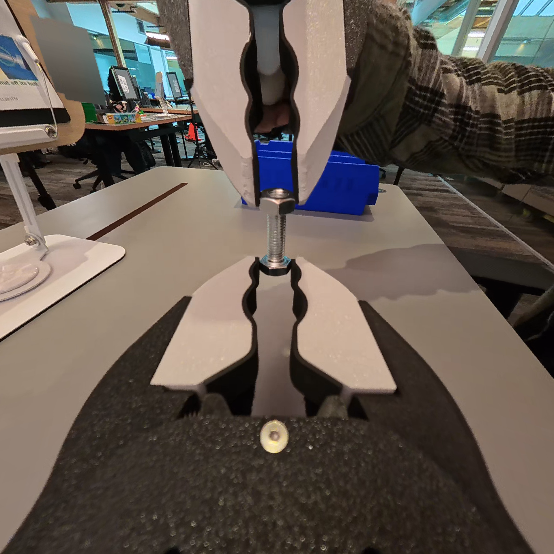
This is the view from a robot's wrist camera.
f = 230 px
For the silver bolt at (275, 237) and the blue bin at (329, 185), which is farther from the camera? -> blue bin
depth of the plaid sleeve at (449, 120)
In meters, please. Just the number. -> 0.215
Depth estimate for the point at (535, 31), please. In meters, please. Just the number. -> 2.448
How far is the silver nut at (277, 203) from where the picture was taken (meters)? Just the number. -> 0.108
Which is nearer to us in this shot, the point at (299, 132) or the grey table at (179, 269)? -> point at (299, 132)
How big is the depth gap between the point at (153, 196) and the point at (351, 120) (meters)? Just the number. -> 0.333
